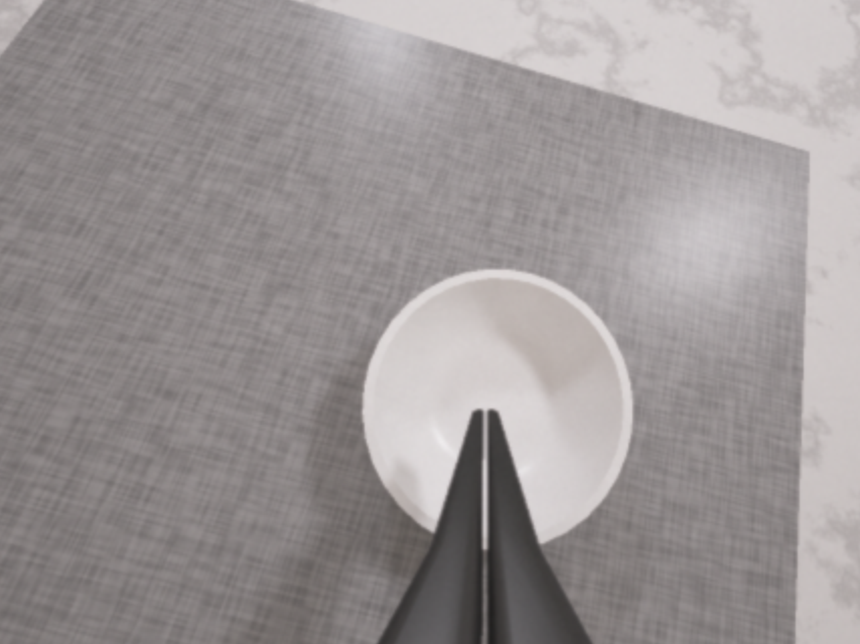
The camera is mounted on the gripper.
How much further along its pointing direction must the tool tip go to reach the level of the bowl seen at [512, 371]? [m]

0.040m

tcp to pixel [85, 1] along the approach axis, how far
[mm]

149mm

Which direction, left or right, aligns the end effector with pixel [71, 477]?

left

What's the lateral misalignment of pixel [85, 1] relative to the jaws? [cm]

left: 17.6cm

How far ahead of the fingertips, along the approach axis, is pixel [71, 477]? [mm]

7mm

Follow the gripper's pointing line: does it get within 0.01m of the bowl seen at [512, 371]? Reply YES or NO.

NO

